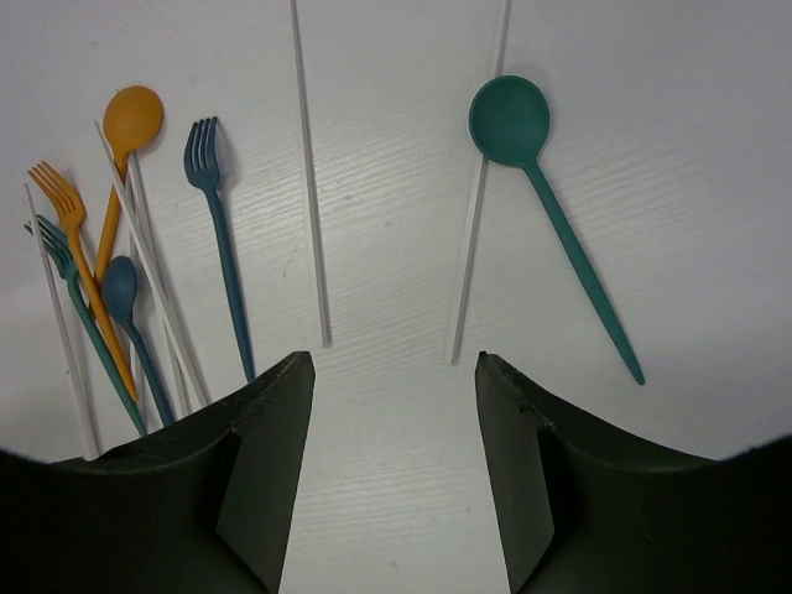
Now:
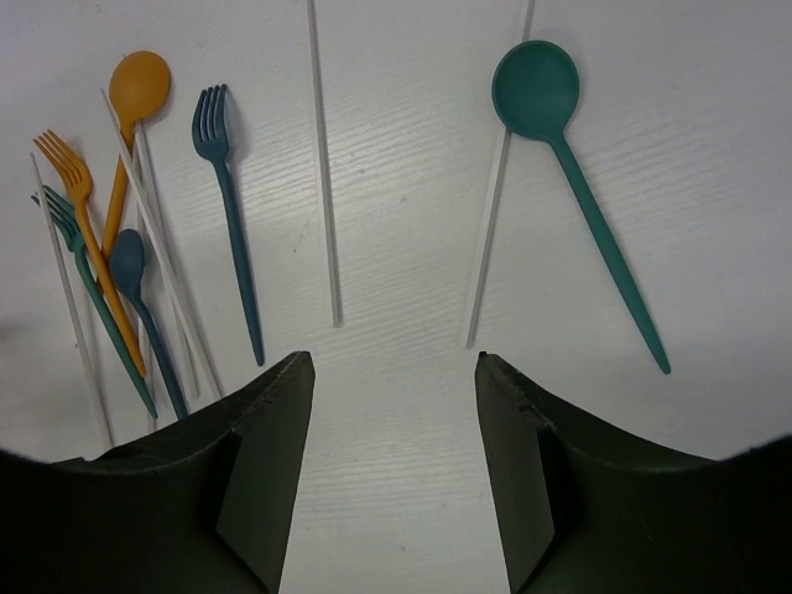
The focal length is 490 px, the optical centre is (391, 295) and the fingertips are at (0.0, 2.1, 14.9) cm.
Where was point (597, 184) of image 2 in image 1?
[569, 207]
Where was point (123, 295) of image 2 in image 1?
[115, 320]
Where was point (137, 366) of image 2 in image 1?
[129, 390]
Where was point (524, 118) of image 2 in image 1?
[499, 147]
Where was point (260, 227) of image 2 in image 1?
[250, 252]
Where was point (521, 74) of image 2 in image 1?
[495, 107]
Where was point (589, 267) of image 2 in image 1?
[565, 285]
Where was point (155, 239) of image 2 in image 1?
[147, 265]
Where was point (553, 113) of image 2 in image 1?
[526, 142]
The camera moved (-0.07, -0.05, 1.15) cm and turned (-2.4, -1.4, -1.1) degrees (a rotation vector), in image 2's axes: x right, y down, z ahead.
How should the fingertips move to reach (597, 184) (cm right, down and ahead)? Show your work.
In image 1: (569, 207)
Lens distortion: small
Corrected for the turn = (569, 207) rotated by (2.4, 1.4, 1.1) degrees = (586, 188)
Shift in x = 586 − 597 = -11 px
Pixels from centre = 586 − 391 = 195 px
Depth = (focal length × move right − pixels from centre × move ahead) / shift = (490 × (-0.07) − 195 × 1.15) / (-11) = (-34.3 − 224.25) / (-11) = -258.55 / (-11) = 23.5 cm
Right of the camera = (x − centre x) × depth / focal length = (597 − 391) × 23.5 / 490 = 9.9 cm
Down from the camera = (y − centre y) × depth / focal length = (184 − 295) × 23.5 / 490 = -5.3 cm
From the fingertips = (right, down, depth) − fingertips = (9.9, -5.3, 23.5) − (0.0, 2.1, 14.9) = (9.9, -7.4, 8.6) cm
Between the fingers? no
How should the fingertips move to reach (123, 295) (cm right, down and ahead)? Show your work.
In image 1: (115, 320)
Lens distortion: small
Corrected for the turn = (115, 320) rotated by (2.4, 1.4, 1.1) degrees = (131, 294)
Shift in x = 131 − 123 = 8 px, too small to triangulate
Estimated depth ≈ 33.1 cm
Right of the camera ≈ -18.4 cm
Down from the camera ≈ 0.0 cm
From the fingertips = (right, down, depth) − fingertips = (-18.4, 0.0, 33.1) − (0.0, 2.1, 14.9) = (-18.4, -2.1, 18.2) cm
Between the fingers? no
